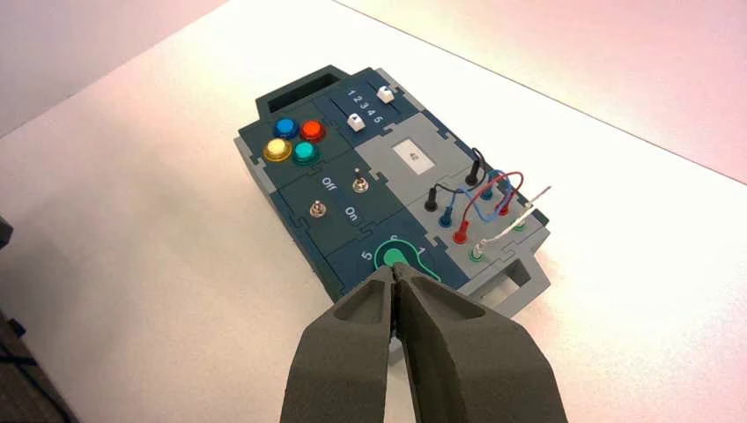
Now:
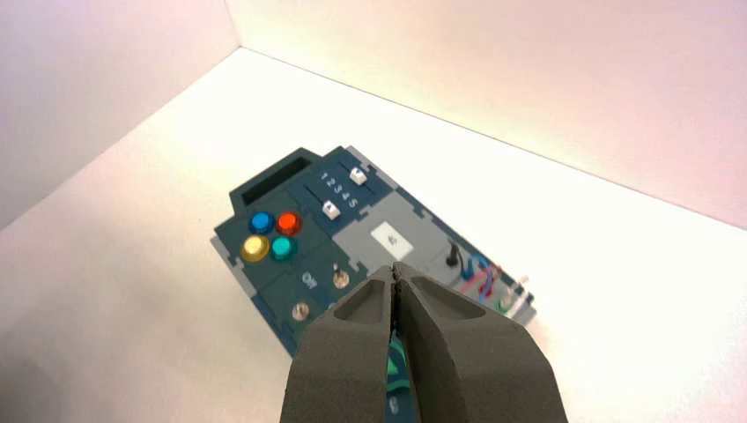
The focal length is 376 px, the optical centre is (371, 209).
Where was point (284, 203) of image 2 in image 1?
[309, 112]
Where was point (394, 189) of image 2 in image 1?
[420, 111]
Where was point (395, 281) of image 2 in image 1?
on the gripper
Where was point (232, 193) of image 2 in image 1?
[258, 100]
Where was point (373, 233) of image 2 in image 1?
[396, 149]
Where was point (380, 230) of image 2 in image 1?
[402, 146]
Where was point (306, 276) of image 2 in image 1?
[326, 179]
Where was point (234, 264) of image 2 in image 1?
[256, 163]
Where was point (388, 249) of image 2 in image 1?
[408, 164]
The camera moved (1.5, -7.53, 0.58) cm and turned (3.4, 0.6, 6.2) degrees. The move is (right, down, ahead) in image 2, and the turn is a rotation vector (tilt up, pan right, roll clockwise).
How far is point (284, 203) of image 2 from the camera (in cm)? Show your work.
Same point in image 1: (309, 112)
Lens distortion: small
Corrected for the turn = (309, 112) rotated by (-3.4, -0.6, -6.2) degrees = (297, 143)
Parallax in y = 143 - 203 = -60 px
Pixels from centre = 143 - 209 = -66 px
Depth = (focal length · move down - pixels from centre · move ahead) / parallax = (376 · (-7.53) - (-66) · 0.58) / (-60) = (-2831.28 - (-38.28)) / (-60) = -2793 / (-60) = 46.5 cm
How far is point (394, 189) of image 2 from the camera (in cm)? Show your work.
Same point in image 1: (420, 111)
Lens distortion: small
Corrected for the turn = (420, 111) rotated by (-3.4, -0.6, -6.2) degrees = (406, 130)
Parallax in y = 130 - 189 = -59 px
Pixels from centre = 130 - 209 = -79 px
Depth = (focal length · move down - pixels from centre · move ahead) / parallax = (376 · (-7.53) - (-79) · 0.58) / (-59) = (-2831.28 - (-45.82)) / (-59) = -2785.46 / (-59) = 47.2 cm
